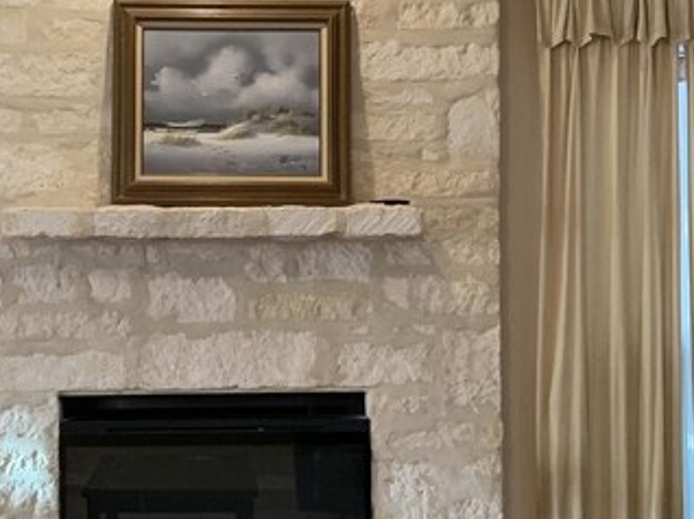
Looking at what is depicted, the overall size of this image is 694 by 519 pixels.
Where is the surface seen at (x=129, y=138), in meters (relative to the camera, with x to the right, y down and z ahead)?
(-0.70, -0.39, 4.72)

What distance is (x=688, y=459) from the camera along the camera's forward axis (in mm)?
5017

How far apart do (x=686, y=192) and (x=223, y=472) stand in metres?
1.81

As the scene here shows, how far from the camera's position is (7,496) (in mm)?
4737

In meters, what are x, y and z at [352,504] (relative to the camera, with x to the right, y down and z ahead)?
(0.02, 0.81, 4.89)

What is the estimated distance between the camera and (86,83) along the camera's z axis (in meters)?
4.75

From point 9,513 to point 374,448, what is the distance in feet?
3.99

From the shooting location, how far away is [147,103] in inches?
187

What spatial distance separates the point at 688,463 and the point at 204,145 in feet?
6.34

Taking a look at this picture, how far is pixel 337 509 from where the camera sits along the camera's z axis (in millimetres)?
4886

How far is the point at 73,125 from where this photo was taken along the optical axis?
4.75m

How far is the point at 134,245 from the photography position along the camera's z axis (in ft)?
15.7

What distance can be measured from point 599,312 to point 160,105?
1616 millimetres

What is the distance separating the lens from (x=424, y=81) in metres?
4.87

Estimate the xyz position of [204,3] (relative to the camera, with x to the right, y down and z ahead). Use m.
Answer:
(-0.47, -0.84, 4.78)

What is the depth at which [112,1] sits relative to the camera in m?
4.76

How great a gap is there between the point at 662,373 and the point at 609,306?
28cm

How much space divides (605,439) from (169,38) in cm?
197
